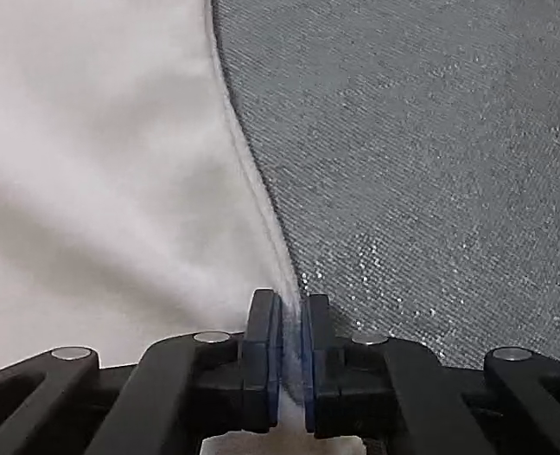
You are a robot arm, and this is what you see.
- distance from the surface at (307, 290) to the surface at (330, 413), in cm? Reply in plain English.
- Around 8.1 centimetres.
- Say the depth of the surface at (175, 9). (Unit: cm) Reply in plain English.
- Estimated at 20.6 centimetres.
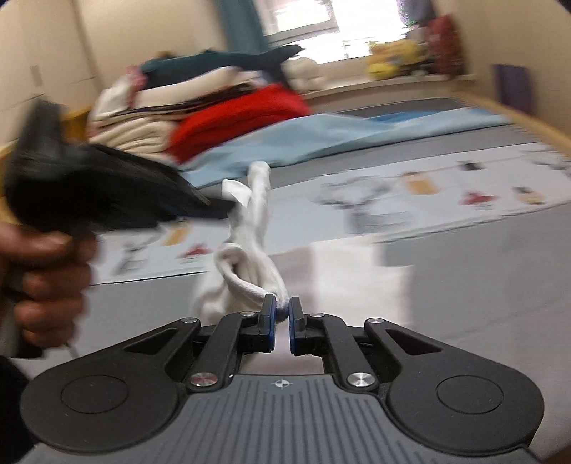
- distance from the surface at (84, 99) to the surface at (107, 278), in cm? Reply in plain English.
- Around 144.7 centimetres.
- Say the depth of the surface at (67, 305). (Unit: cm) Reply in plain English.
- Estimated at 12.5 centimetres.
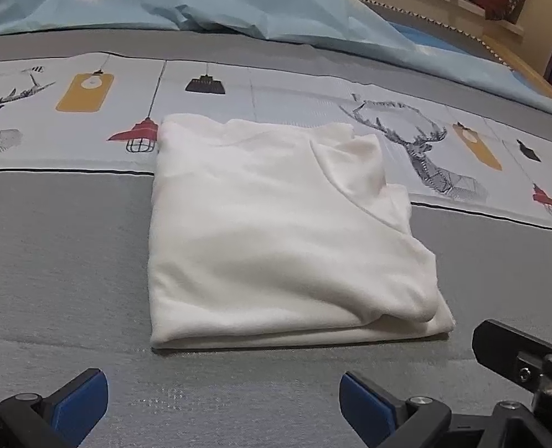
- distance from the surface at (409, 59) to the surface at (279, 252), in cm? Reply in plain English.
- Around 72.3 centimetres.
- Say the depth of the surface at (203, 334). (Unit: cm) Reply in plain English.
- Estimated at 27.3 centimetres.
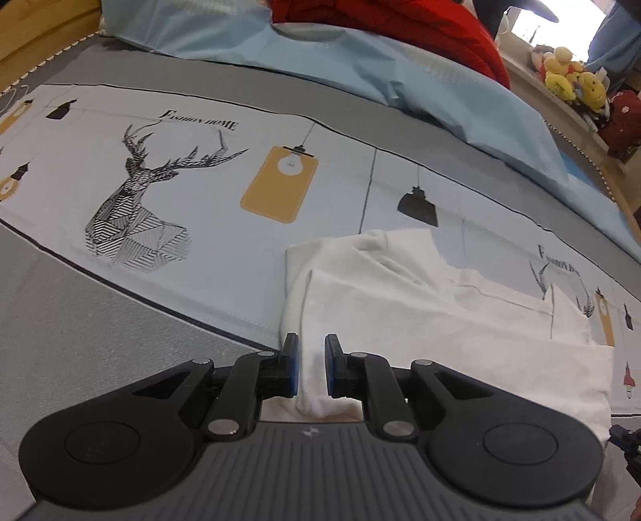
- distance from the surface at (144, 350) to the surface at (361, 295), in cm? Reply in plain English.
- Around 18.4 centimetres.
- Say the depth of the surface at (361, 295). (Unit: cm) Reply in plain English.
- Estimated at 24.6 centimetres.
